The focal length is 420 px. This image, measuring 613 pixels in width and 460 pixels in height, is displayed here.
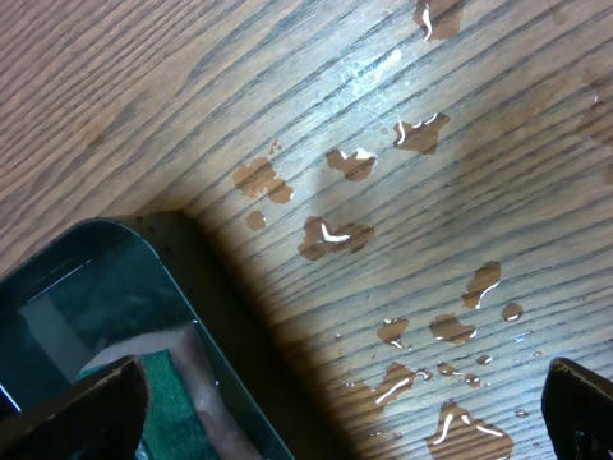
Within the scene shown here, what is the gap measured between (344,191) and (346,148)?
18 mm

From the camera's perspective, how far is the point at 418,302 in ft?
0.59

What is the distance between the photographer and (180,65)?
0.590 feet

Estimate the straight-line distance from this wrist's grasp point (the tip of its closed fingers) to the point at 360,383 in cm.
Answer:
11.4

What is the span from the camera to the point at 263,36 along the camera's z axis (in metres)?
0.17

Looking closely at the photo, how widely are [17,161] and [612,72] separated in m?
0.26

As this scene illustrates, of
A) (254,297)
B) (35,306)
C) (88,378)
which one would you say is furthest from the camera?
(35,306)

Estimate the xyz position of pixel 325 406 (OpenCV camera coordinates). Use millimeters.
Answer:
(10, 89, 208)

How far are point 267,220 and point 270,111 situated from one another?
4.7 cm

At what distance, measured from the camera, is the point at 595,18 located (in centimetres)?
13.3

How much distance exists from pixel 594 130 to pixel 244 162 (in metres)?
0.14

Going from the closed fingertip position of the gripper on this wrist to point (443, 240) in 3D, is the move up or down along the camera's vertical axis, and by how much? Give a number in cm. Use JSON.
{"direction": "up", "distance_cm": 3.0}

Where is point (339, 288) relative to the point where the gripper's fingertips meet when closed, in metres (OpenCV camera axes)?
(0.007, -0.008, 0.094)

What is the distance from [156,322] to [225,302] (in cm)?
5.4

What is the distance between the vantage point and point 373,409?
0.660 ft

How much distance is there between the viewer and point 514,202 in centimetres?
15.7

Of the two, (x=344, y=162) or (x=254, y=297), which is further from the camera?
(x=254, y=297)

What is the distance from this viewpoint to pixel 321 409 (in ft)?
0.69

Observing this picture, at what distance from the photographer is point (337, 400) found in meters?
0.20

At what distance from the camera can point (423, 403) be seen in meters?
0.19

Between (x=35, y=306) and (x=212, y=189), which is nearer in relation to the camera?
(x=212, y=189)

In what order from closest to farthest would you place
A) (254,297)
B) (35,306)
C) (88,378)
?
1. (88,378)
2. (254,297)
3. (35,306)

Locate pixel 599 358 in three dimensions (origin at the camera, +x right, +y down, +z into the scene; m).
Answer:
(0.124, 0.054, 0.164)

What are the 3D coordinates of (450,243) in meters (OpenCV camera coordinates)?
(0.060, 0.006, 0.169)

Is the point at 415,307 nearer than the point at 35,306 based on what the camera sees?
Yes

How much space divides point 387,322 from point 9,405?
9.17 inches

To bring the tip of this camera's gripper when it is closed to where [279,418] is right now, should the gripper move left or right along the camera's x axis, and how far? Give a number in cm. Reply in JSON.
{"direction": "left", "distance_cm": 2.0}
